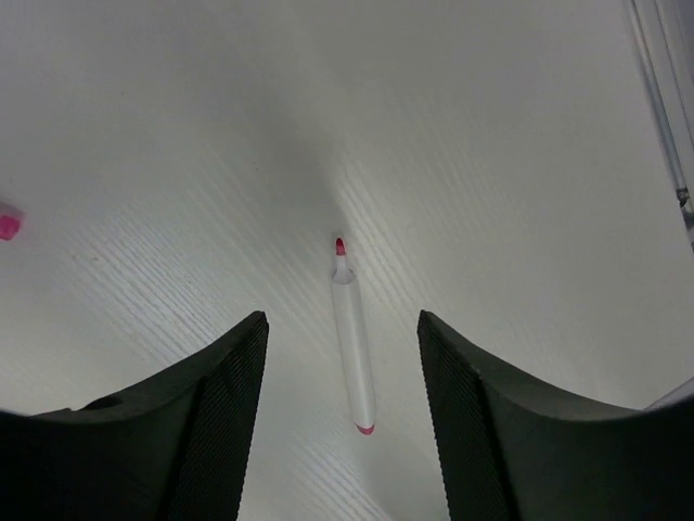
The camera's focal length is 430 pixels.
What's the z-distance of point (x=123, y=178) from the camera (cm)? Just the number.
18.0
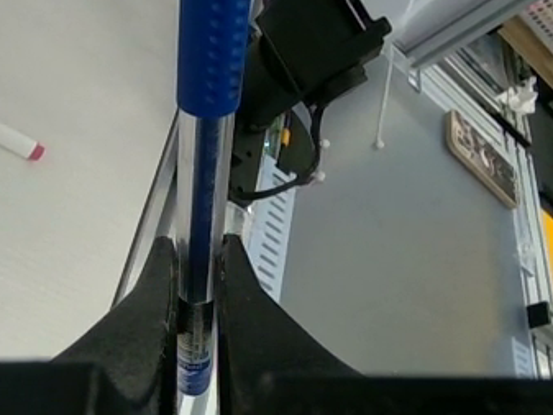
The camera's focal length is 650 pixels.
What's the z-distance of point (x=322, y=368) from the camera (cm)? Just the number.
8.1
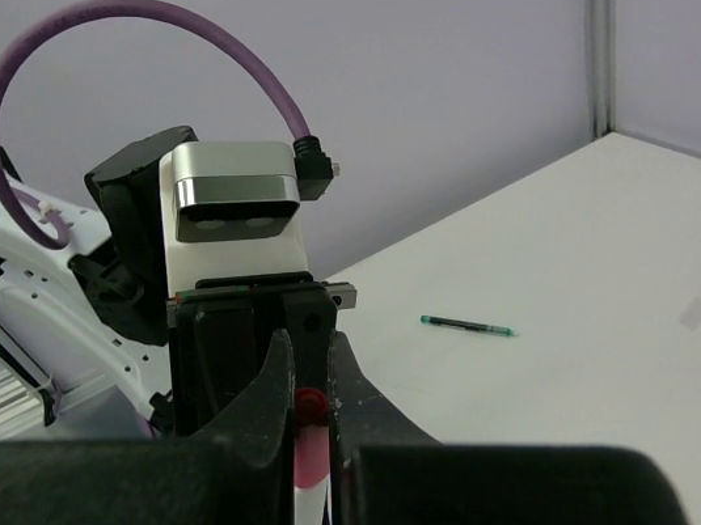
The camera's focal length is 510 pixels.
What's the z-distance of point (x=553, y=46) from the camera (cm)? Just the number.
83.6
